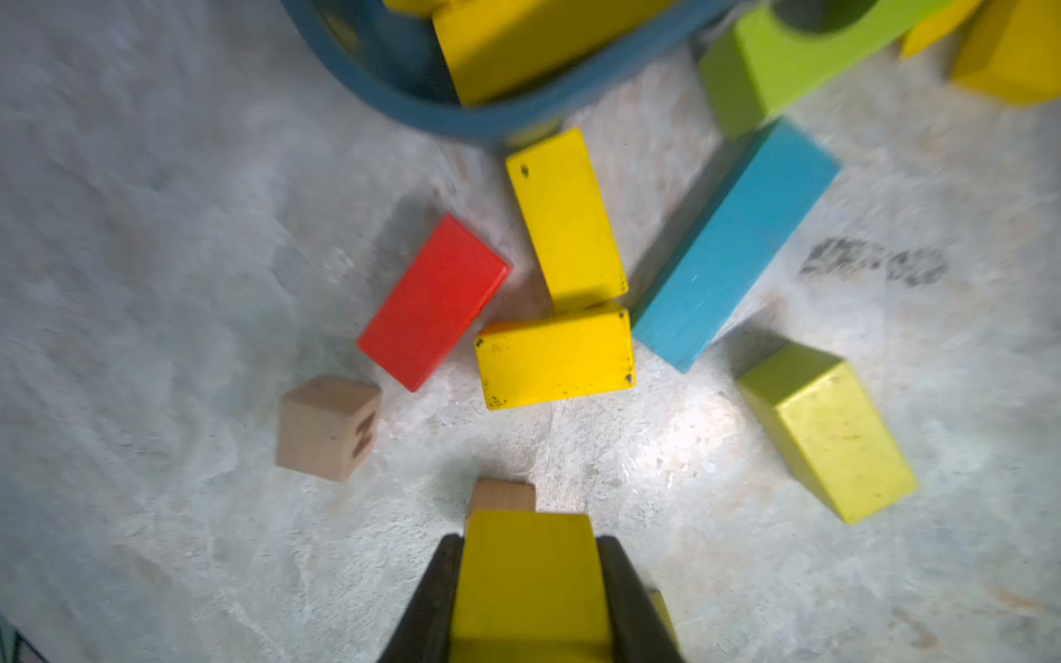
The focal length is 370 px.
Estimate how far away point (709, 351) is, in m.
0.162
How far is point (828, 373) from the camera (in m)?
0.132
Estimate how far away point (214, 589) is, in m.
0.201
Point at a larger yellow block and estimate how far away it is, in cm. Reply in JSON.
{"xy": [506, 42], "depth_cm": 13.0}
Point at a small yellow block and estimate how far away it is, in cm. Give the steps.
Location: (569, 355)
Endpoints: (479, 368), (632, 343)
Size in the image = sqrt((632 - 479)^2 + (368 - 343)^2) = 155 px
Real size: about 5.6 cm
Depth = focal length * real size / size in the image = 370 * 5.6 / 155 = 13.4 cm
